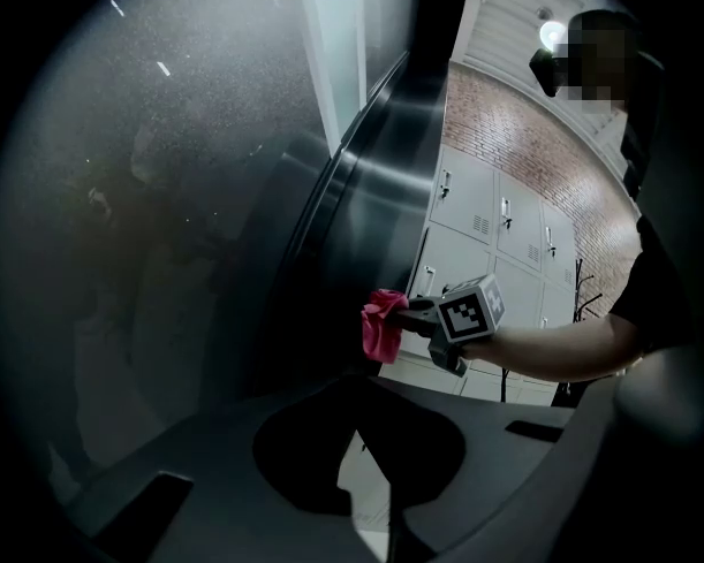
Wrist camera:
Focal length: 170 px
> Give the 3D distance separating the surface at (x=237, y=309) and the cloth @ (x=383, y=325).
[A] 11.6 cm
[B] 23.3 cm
[B] 23.3 cm
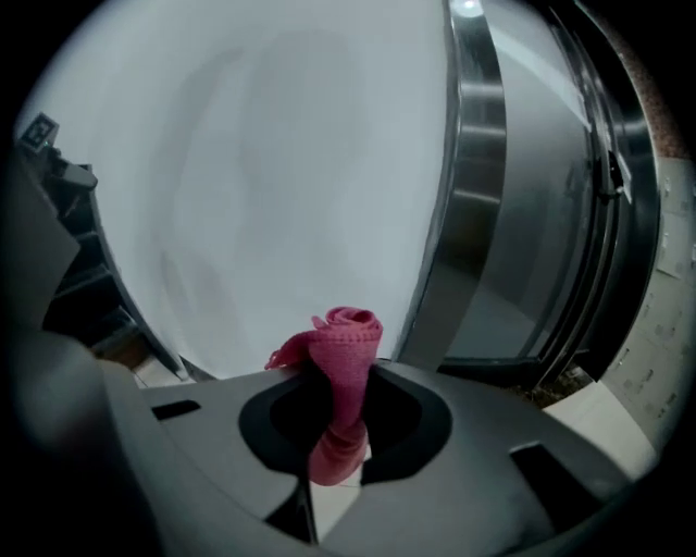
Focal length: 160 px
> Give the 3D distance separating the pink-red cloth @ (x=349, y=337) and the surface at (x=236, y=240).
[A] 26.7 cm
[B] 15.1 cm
[A] 26.7 cm
